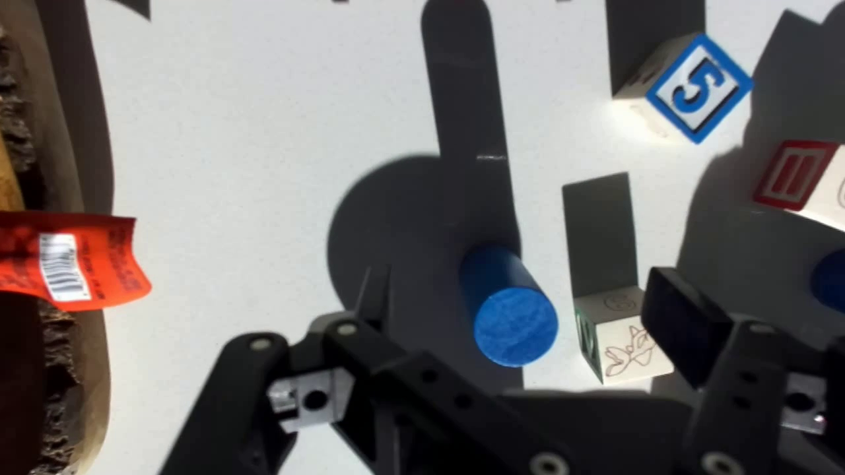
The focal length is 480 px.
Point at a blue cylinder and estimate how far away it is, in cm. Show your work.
Position in the image: (509, 305)
Edge pixels: (469, 314), (544, 294)
Apparent span = √((544 − 469)² + (314 − 294)²) = 78 px
Real span ≈ 2.6 cm
Distance from the camera = focal length × real span ÷ apparent span = 480 × 2.6 ÷ 78 = 16.0 cm
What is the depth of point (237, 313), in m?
0.224
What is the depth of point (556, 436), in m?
0.079
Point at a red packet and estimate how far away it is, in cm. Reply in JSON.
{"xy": [68, 264], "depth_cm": 15.0}
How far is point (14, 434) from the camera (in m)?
0.190
